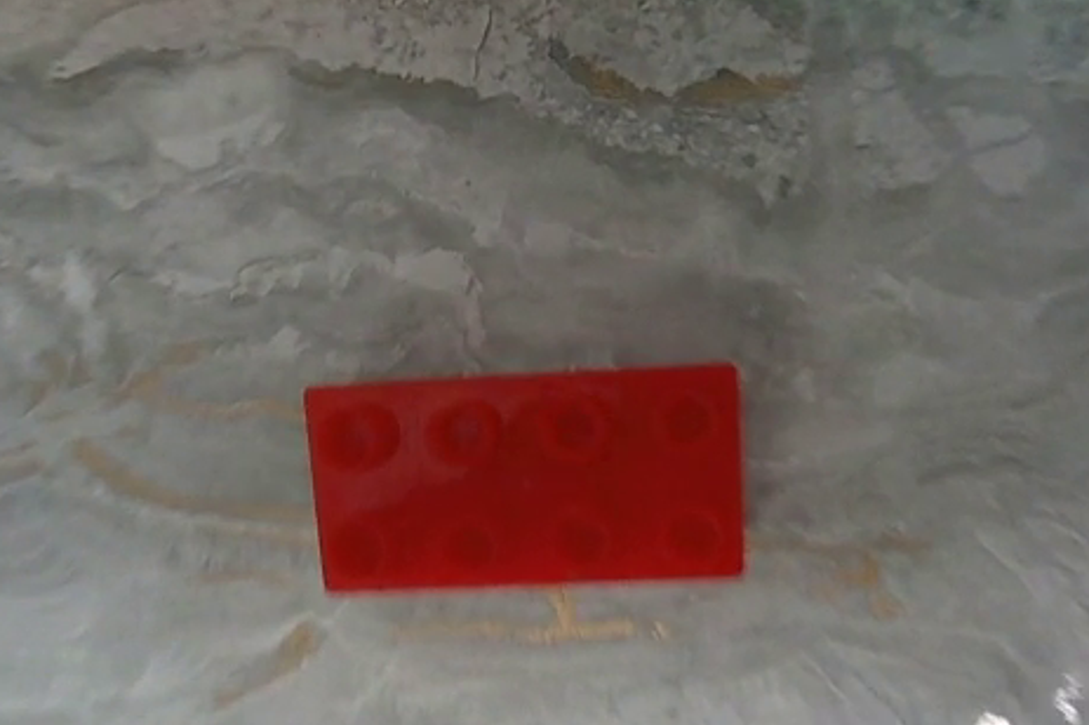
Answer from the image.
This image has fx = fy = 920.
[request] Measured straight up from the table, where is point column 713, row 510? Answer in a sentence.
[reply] Point column 713, row 510 is 1.9cm above the table.
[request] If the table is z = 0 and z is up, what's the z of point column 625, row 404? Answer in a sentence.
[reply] Point column 625, row 404 is 1.9cm above the table.
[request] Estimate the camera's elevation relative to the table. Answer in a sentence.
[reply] The camera is 15.1cm above the table.
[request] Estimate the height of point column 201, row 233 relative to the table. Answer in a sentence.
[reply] Point column 201, row 233 is 0.0cm above the table.
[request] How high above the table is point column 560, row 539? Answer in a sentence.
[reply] Relative to the table, the height of point column 560, row 539 is 1.9cm.
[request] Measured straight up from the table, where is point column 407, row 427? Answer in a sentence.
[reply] Relative to the table, the height of point column 407, row 427 is 1.9cm.
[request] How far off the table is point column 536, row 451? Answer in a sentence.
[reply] Measured up from the table, point column 536, row 451 is at 1.9cm.
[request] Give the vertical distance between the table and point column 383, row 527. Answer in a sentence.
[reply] Measured up from the table, point column 383, row 527 is at 1.9cm.
